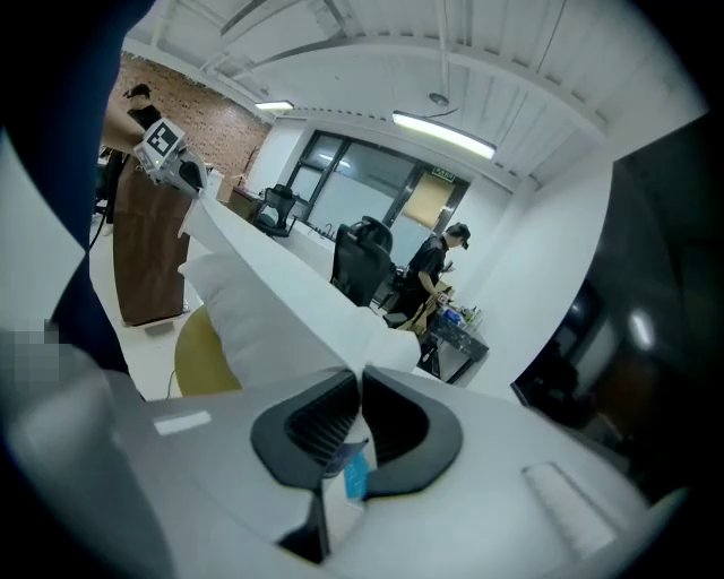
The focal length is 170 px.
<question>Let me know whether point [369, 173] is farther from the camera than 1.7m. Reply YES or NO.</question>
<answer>YES</answer>
